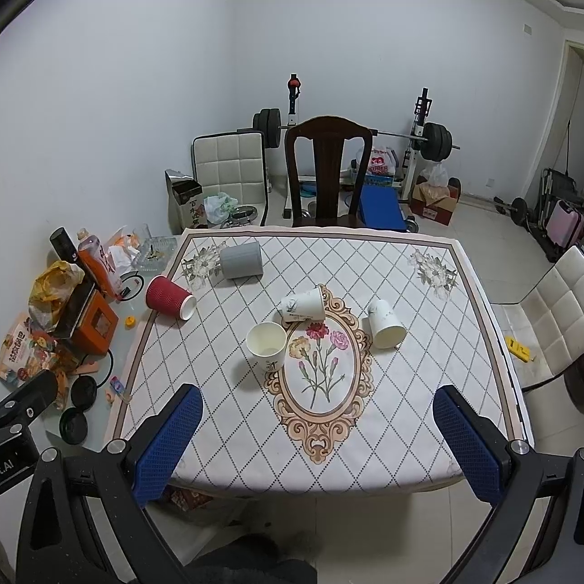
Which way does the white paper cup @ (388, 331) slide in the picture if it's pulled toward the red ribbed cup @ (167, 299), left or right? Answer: Left.
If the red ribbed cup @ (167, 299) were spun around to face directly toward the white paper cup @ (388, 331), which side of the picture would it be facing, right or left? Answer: Right.
